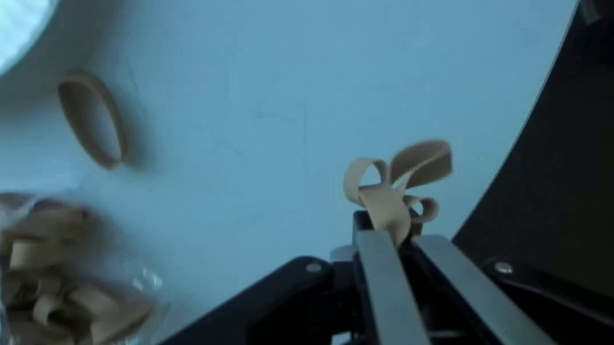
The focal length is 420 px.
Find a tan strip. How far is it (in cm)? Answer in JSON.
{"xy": [77, 80], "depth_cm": 21.2}
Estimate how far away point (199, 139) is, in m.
0.243
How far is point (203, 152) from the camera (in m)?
0.247
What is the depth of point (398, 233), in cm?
14.8
